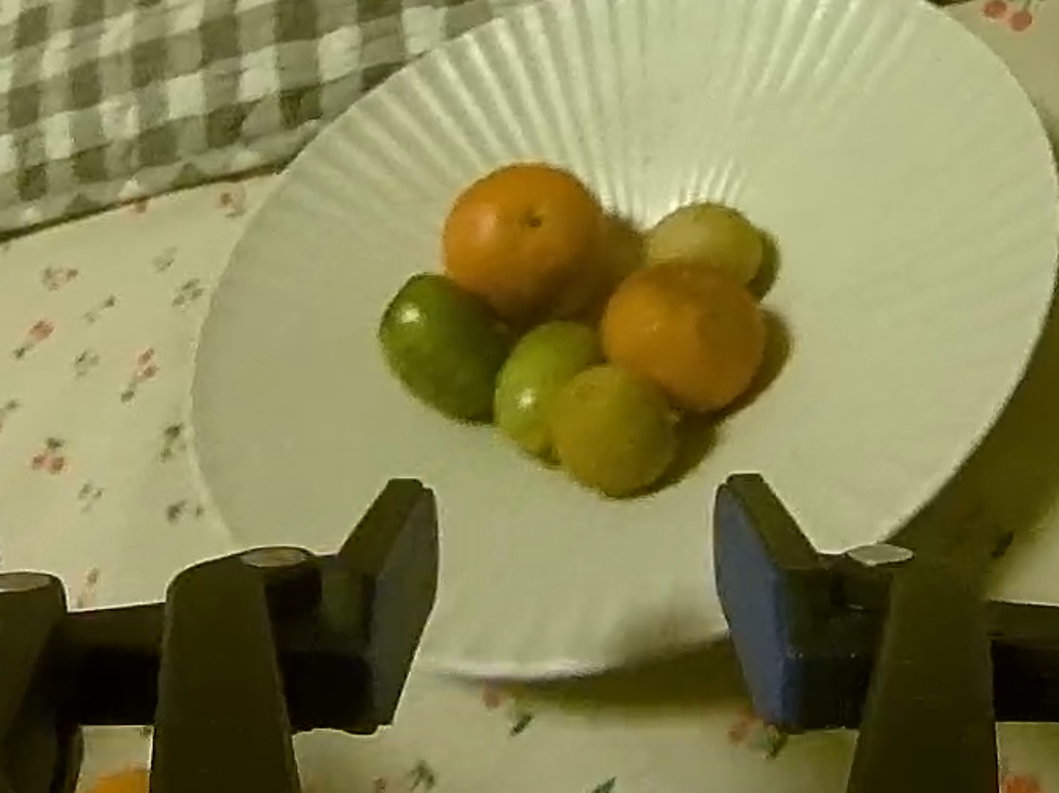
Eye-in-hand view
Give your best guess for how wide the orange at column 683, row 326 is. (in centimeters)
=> Approximately 3.6cm
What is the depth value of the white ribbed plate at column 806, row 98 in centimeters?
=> Approximately 30.5cm
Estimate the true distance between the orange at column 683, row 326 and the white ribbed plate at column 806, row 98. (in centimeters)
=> Approximately 8.4cm
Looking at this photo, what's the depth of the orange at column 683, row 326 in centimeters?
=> Approximately 25.4cm
